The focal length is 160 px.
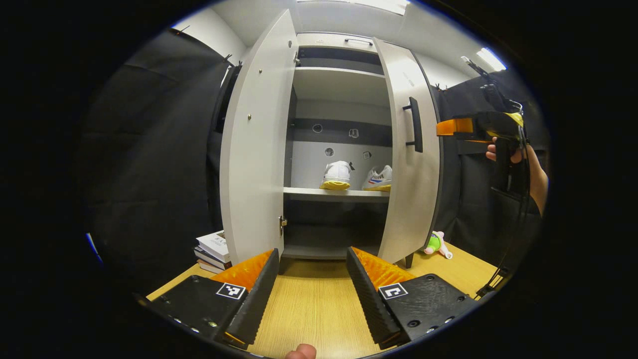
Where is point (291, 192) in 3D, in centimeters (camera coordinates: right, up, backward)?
(-6.5, -3.1, -39.4)

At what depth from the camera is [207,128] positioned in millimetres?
725

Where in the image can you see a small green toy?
(434,244)

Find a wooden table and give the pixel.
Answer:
(308,309)

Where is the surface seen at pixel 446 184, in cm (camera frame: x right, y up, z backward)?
(84.3, -1.9, -78.9)

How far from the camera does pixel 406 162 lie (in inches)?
10.55

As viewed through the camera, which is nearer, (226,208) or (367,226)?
(226,208)

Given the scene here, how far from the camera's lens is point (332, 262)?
0.51 meters

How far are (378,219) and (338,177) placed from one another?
1.323ft

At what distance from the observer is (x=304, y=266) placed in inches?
19.06

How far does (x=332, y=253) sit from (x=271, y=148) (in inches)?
13.38

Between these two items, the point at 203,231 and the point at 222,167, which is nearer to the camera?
the point at 222,167

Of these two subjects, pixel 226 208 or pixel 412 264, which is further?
pixel 412 264

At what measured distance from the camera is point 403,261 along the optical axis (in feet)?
1.55

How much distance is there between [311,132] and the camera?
25.67 inches

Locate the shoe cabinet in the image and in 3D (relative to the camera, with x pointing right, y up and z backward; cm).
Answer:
[339,85], at (8.2, 40.8, -48.7)

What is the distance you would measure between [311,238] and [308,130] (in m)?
0.49

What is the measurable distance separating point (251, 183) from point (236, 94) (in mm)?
143

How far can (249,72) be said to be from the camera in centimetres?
15.3

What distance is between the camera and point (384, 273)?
90 mm
